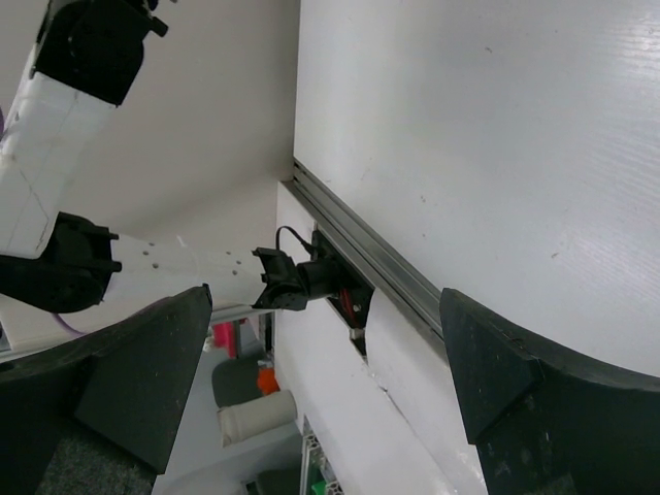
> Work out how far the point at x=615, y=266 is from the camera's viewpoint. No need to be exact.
11 inches.
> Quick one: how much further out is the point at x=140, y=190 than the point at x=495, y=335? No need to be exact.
26 inches.
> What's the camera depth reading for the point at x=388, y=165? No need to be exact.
20 inches.
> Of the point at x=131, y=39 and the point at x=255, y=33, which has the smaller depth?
The point at x=131, y=39.
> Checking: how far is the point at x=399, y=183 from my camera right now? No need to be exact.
19 inches.
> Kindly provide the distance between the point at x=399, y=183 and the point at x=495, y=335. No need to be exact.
16 inches.
